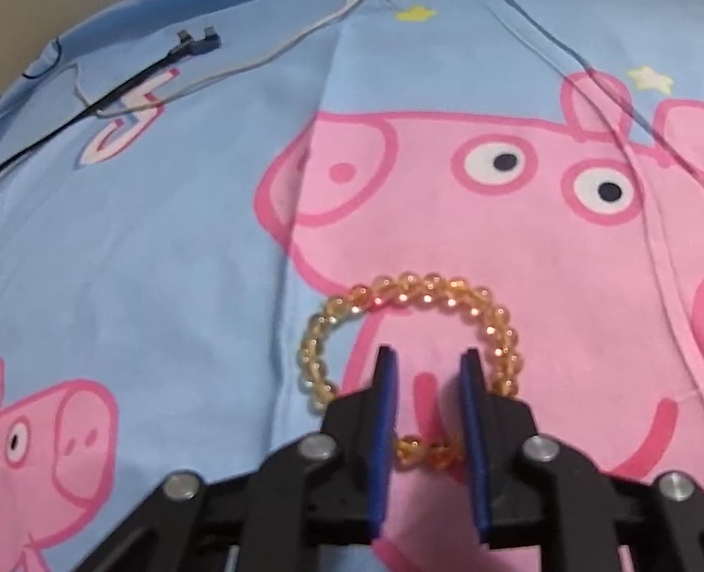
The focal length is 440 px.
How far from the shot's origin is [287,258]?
0.525 ft

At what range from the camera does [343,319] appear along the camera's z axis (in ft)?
0.470

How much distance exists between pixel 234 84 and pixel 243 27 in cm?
9.2

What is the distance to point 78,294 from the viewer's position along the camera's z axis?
0.600 feet

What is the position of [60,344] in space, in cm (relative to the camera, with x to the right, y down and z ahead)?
(-13.4, 2.8, 17.0)

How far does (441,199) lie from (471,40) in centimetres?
12.4

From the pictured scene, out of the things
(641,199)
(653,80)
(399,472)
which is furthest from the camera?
(653,80)

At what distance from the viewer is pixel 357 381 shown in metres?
0.131

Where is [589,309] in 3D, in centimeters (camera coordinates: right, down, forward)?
(7.2, 0.8, 12.3)

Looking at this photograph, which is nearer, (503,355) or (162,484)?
(162,484)

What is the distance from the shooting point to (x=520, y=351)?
4.83 inches

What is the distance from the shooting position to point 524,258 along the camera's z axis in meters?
0.138

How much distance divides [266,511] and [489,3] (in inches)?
11.78

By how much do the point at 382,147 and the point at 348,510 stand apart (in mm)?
147

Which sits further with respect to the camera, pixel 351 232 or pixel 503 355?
pixel 351 232

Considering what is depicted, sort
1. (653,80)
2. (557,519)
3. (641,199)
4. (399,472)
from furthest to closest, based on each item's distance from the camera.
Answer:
(653,80) → (641,199) → (399,472) → (557,519)

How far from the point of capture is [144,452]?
0.439 ft

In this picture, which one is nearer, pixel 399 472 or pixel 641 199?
pixel 399 472

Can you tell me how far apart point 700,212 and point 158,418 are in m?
0.210

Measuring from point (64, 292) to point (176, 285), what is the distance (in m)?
0.075

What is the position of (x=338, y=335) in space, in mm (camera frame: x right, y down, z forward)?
(-4, 16, 141)

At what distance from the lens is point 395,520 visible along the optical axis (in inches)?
4.21

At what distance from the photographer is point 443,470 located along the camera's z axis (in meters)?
0.111
